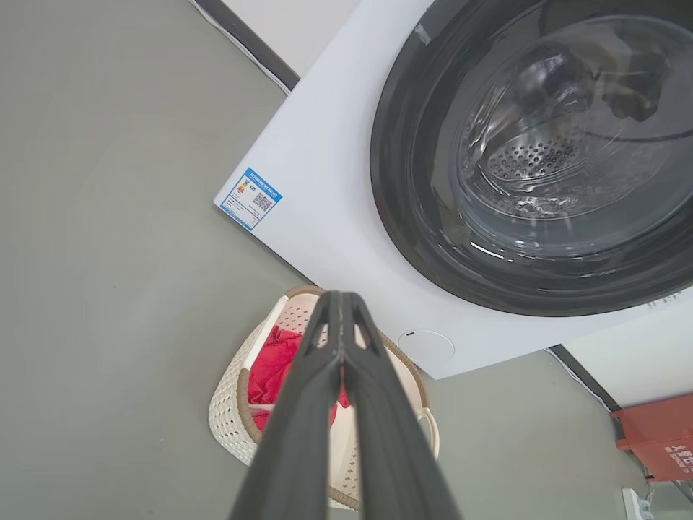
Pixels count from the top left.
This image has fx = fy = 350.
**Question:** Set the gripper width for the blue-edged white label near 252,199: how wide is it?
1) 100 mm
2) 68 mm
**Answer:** 2

